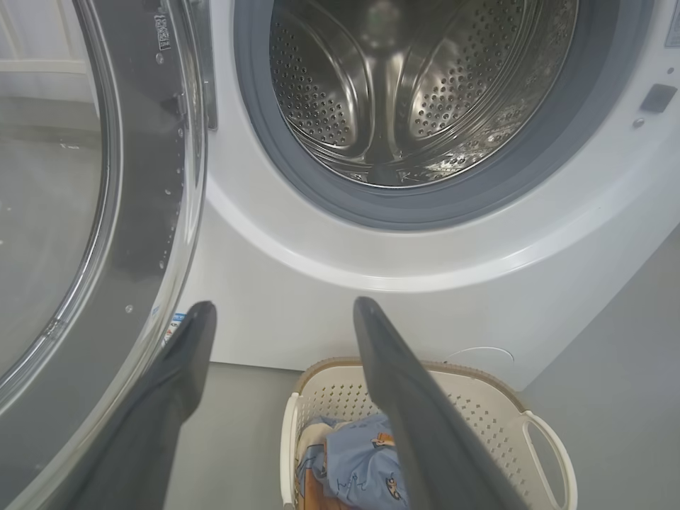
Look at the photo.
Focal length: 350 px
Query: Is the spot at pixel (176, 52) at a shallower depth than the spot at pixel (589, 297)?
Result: Yep.
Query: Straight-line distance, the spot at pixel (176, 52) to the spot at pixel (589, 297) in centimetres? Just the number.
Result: 50.1
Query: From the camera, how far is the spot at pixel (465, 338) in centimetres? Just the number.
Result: 49.5
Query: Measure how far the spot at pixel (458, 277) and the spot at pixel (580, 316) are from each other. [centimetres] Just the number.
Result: 17.4
